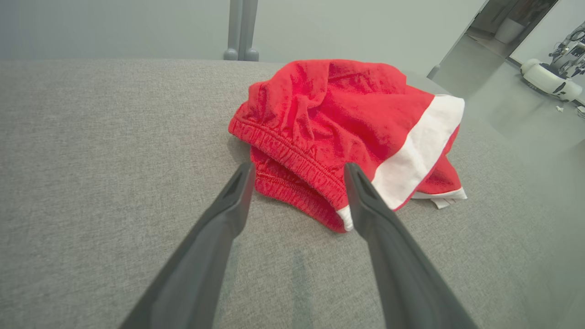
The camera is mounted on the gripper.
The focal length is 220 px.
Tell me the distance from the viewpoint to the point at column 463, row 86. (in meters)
Around 1.862 m.
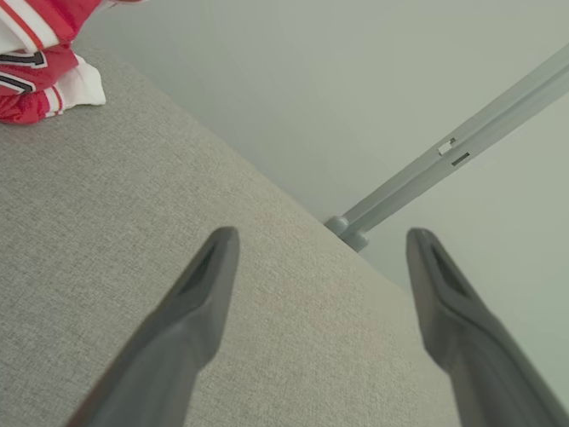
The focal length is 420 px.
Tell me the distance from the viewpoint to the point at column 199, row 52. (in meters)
Around 0.654 m.
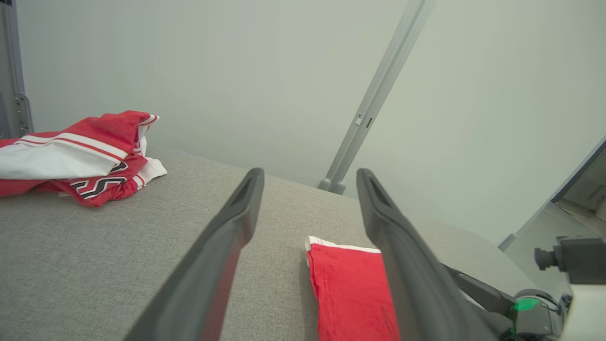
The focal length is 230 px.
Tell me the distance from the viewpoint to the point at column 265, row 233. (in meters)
Around 0.325 m.
